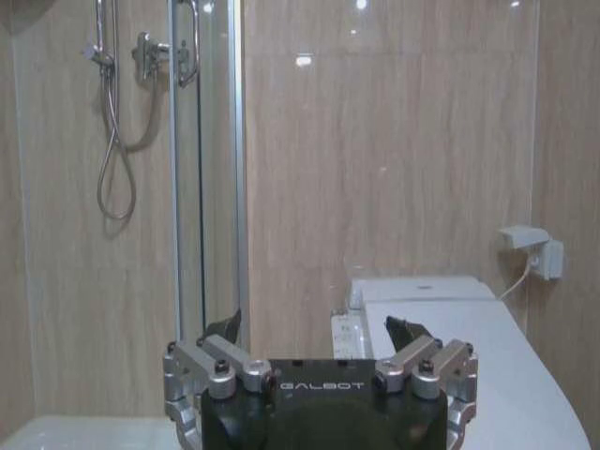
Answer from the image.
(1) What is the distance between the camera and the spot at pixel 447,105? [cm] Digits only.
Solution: 103.6
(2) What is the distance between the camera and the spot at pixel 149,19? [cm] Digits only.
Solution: 102.2
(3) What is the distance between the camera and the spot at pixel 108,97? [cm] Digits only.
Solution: 104.1
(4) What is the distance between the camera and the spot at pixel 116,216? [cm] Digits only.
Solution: 107.0
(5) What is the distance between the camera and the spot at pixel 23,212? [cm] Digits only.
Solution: 108.2
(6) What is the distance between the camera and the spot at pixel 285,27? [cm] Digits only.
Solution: 105.0
